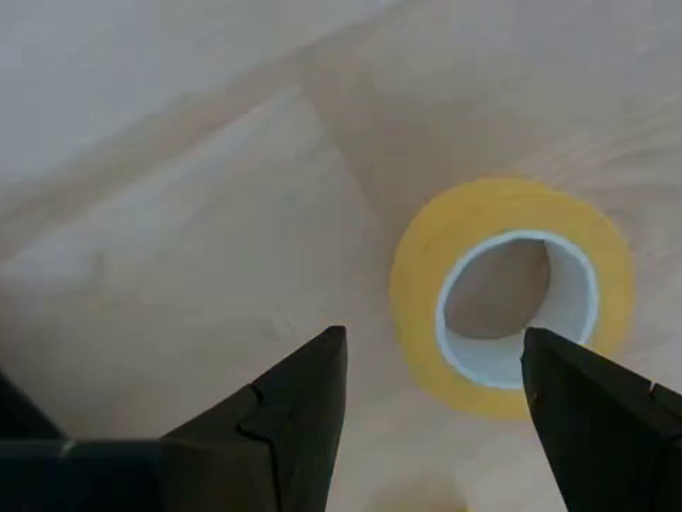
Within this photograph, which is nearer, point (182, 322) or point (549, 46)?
point (549, 46)

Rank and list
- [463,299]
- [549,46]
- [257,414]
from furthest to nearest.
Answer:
[463,299] → [549,46] → [257,414]

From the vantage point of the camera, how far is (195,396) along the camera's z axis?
14.5cm

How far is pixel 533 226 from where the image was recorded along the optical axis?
10.3 centimetres

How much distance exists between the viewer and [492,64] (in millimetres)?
114

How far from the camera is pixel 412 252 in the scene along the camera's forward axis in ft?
0.37

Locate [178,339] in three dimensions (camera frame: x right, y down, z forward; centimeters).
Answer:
(-4.7, 2.4, 13.9)

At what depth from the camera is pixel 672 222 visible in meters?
0.13

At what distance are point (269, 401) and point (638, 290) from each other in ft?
0.39

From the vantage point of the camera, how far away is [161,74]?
4.61 inches

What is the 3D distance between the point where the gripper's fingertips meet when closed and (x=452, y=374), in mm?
15

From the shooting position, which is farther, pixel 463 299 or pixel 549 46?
pixel 463 299

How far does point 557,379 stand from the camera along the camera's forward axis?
83mm

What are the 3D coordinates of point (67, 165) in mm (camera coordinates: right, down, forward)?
(-69, -23, 124)

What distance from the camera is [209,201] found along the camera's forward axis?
12.7 cm

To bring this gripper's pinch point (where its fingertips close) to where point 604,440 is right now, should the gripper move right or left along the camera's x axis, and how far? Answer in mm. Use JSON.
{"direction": "right", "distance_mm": 20}

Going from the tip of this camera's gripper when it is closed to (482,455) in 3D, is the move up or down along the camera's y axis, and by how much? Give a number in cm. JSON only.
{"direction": "down", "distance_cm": 4.8}

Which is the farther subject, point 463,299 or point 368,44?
point 463,299

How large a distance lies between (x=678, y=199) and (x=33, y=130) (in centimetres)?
17.4

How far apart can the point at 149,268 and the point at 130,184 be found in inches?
0.91

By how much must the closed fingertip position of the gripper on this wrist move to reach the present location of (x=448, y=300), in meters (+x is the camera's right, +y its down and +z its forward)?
(0.010, -0.007, 0.027)

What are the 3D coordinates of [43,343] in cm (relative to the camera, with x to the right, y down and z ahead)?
(-8.5, 2.5, 14.0)

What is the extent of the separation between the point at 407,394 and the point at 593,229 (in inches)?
2.96

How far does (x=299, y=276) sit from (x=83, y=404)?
0.256ft

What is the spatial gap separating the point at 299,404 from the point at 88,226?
0.09m

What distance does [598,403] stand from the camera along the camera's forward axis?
6.9cm

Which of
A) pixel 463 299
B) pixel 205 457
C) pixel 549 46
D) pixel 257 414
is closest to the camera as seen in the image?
pixel 205 457
